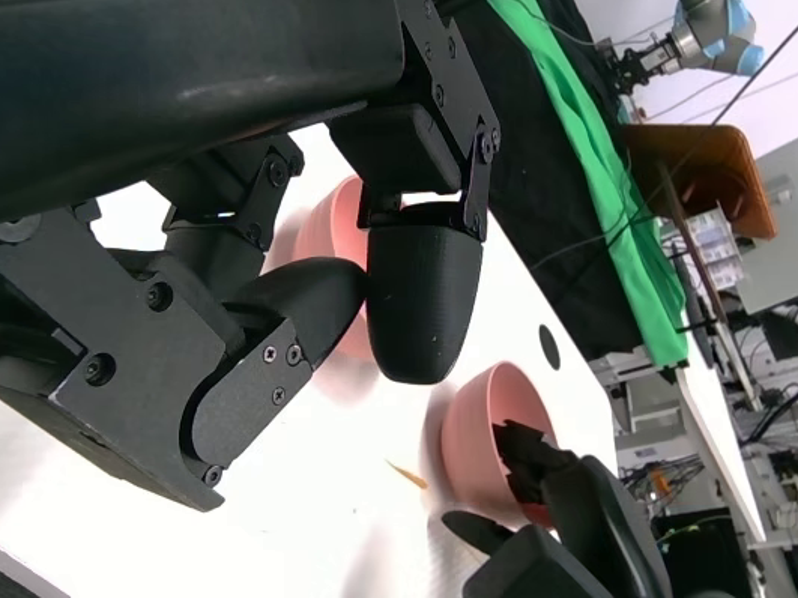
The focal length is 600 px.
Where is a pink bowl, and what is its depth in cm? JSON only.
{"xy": [505, 391], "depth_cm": 48.3}
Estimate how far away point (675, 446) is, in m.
1.427
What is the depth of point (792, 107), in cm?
205.9
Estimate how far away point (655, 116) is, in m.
1.918
